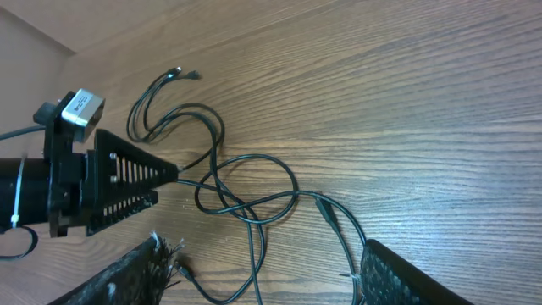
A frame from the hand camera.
Input: Out of the surface at (157, 101) and the surface at (395, 47), which one is the farther away?
Output: the surface at (157, 101)
Input: distance from camera to the surface at (25, 223)?
Output: 0.221 meters
Input: How far apart, point to point, are the surface at (247, 236) and the surface at (157, 101)?
Output: 0.351 meters
